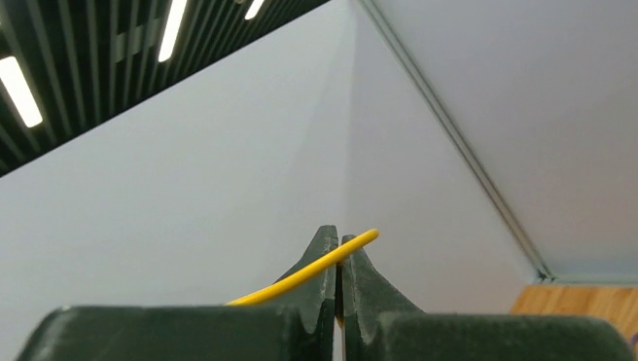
What's the distance to pixel (281,161) from the camera position (inches)? Reply in plain English. The scene depth at pixel (281,161) is 35.5 inches.
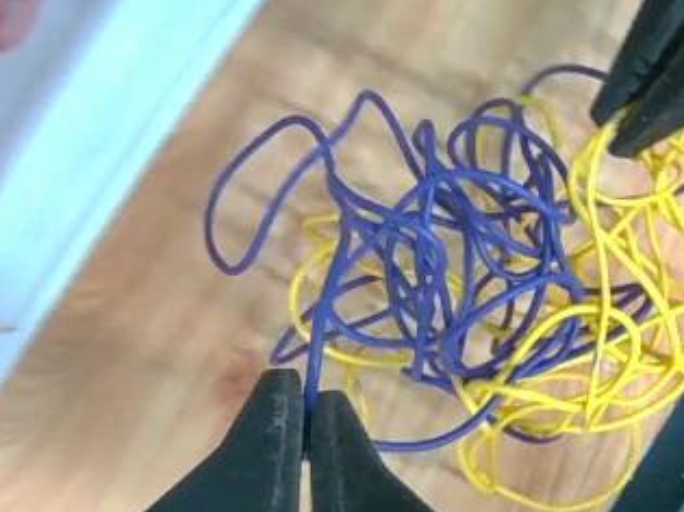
What's the distance to pixel (183,491) from the camera position (inches)? Reply in plain English. The scene depth at pixel (183,491) is 3.8 inches.
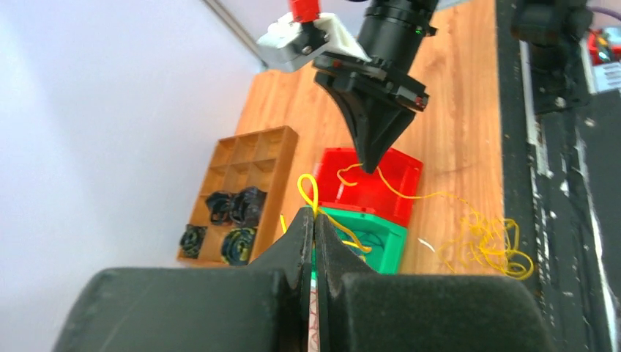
What's the distance to pixel (212,97) from the camera position (inches)? Reply in plain English. The scene depth at pixel (212,97) is 35.7 inches.
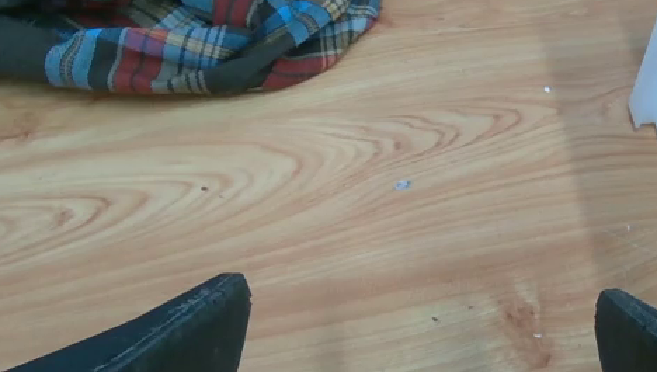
What's the distance to pixel (202,111) from the camera position (inches)? Reply in plain English. The scene depth at pixel (202,111) is 11.9 inches.
